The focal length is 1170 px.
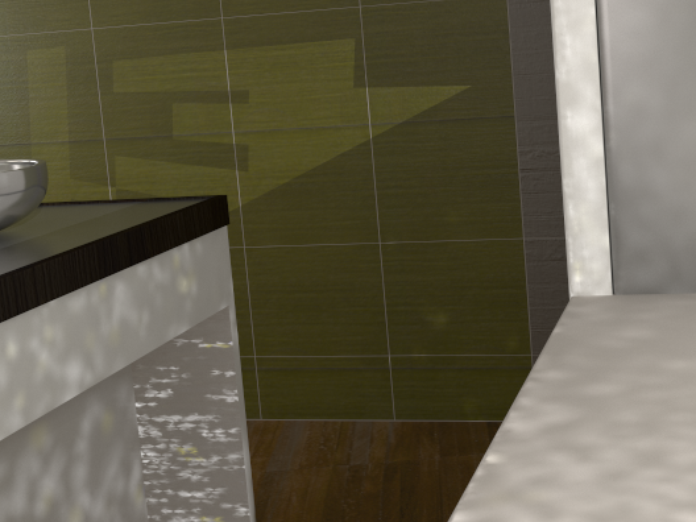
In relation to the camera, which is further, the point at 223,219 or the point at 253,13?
the point at 253,13

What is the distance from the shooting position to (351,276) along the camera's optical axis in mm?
4250

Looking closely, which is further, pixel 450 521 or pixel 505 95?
pixel 505 95

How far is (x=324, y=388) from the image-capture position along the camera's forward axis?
172 inches

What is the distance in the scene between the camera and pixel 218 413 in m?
2.17

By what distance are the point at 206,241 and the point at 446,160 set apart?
212 centimetres

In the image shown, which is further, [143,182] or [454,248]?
[143,182]

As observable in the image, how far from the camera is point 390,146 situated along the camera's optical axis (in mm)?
4103

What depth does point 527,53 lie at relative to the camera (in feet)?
12.7

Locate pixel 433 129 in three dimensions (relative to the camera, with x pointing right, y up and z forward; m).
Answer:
(0.30, 0.46, 4.04)

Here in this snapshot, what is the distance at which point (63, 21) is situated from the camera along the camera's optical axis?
4.40 m

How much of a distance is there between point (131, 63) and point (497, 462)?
3.72 meters

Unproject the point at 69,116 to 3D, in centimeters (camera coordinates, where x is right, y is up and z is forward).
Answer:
(-104, 55, 447)

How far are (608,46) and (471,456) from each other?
2778mm

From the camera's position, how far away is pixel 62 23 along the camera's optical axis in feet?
14.4

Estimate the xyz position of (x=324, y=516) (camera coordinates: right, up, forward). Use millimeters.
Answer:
(-64, -749, 3542)

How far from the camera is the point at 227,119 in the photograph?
427 centimetres

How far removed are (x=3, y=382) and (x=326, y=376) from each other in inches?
114

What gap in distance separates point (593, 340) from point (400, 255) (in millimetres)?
3046

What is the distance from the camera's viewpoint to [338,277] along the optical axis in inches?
168

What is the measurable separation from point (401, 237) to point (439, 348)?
0.42m

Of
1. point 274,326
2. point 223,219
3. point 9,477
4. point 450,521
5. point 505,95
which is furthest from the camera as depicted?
point 274,326

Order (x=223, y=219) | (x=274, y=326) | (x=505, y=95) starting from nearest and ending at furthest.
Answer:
(x=223, y=219)
(x=505, y=95)
(x=274, y=326)
